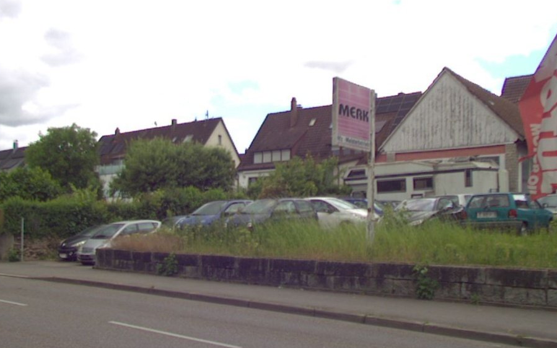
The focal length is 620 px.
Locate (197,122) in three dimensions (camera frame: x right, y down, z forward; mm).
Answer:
(-9208, -5645, 69654)

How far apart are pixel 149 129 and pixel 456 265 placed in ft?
217

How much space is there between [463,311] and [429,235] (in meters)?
3.74

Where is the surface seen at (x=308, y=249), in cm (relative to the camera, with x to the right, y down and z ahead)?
(71, 174, 1471)

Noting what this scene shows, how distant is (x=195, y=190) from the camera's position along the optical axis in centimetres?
3379

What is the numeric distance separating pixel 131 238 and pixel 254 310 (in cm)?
884

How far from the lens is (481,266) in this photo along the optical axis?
11507 mm

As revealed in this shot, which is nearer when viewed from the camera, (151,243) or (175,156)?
(151,243)

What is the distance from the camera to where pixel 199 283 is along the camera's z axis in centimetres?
1515

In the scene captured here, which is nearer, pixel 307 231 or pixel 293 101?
pixel 307 231

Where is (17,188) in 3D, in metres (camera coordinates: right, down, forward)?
(-15.58, 0.82, 35.85)

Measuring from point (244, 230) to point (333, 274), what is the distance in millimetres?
4137

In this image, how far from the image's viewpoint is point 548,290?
10786 millimetres

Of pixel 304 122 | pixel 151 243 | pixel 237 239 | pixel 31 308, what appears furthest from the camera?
pixel 304 122

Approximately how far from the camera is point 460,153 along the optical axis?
30.5m

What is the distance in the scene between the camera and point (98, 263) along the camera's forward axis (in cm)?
2231

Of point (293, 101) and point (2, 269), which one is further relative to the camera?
point (293, 101)

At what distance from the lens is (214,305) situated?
1185cm

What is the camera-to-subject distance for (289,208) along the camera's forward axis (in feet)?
56.7

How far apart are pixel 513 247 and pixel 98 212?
2085 centimetres

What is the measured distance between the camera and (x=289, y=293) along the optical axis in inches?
511

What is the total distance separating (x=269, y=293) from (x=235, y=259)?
2747mm

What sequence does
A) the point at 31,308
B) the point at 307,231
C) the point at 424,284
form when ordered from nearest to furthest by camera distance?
the point at 31,308 → the point at 424,284 → the point at 307,231
